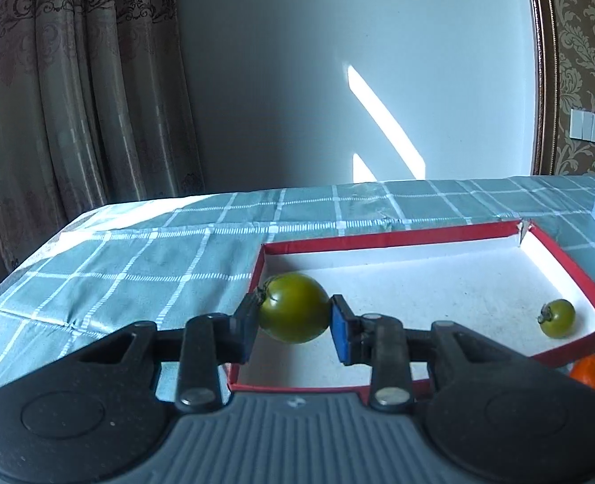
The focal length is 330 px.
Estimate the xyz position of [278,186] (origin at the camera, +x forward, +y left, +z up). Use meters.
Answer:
(1.226, 0.072, 0.208)

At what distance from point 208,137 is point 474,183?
0.981m

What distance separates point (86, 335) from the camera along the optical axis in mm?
274

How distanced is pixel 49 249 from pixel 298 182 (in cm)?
89.0

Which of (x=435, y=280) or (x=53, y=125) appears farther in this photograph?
(x=53, y=125)

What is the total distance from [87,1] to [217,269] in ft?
2.959

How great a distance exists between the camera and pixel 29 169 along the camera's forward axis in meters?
0.634

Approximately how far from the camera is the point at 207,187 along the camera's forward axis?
4.285 feet

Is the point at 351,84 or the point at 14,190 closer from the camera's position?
the point at 14,190

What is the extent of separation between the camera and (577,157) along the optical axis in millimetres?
726

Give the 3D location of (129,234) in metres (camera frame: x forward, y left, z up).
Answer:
(0.468, 0.259, 0.009)

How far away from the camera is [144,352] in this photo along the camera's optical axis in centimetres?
7.8

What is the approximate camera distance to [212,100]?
112.7 centimetres

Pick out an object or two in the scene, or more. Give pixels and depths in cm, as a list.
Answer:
- counter (128, 268): 38.3 cm
- tray (564, 262): 26.1 cm

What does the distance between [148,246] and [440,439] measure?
45.1 cm

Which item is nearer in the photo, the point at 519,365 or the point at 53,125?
the point at 519,365

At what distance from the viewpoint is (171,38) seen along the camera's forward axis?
1.005 m

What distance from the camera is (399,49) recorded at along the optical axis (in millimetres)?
866
